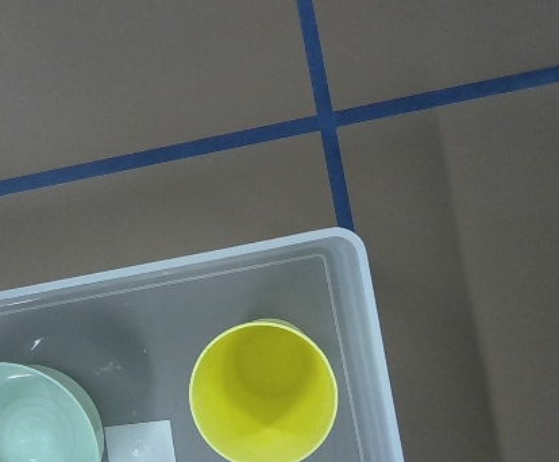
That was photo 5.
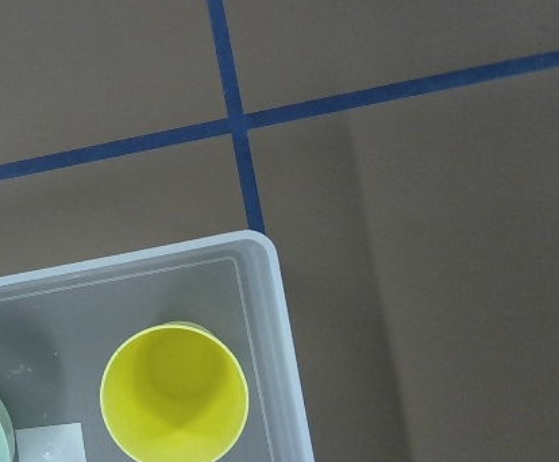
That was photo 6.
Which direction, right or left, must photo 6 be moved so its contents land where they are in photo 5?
right
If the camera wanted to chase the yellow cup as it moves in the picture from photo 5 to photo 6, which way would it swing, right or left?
left
